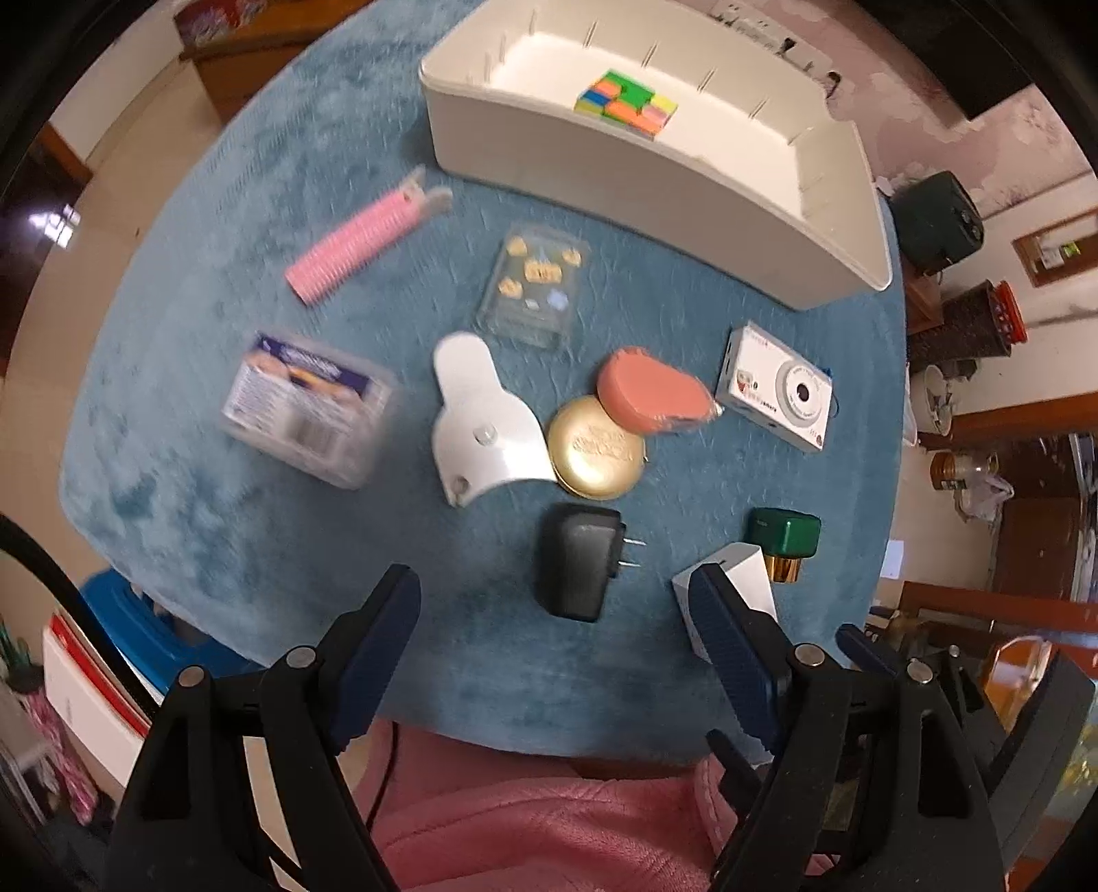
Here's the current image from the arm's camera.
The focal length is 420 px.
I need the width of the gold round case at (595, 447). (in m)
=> 0.055 m
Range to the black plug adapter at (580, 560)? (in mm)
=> 203 mm
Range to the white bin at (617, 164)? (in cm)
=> 18.1 cm
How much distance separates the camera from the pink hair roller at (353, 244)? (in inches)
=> 7.4 in
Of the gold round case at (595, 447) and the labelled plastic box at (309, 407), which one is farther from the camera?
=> The gold round case
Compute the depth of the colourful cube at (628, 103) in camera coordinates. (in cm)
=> 19.2 cm
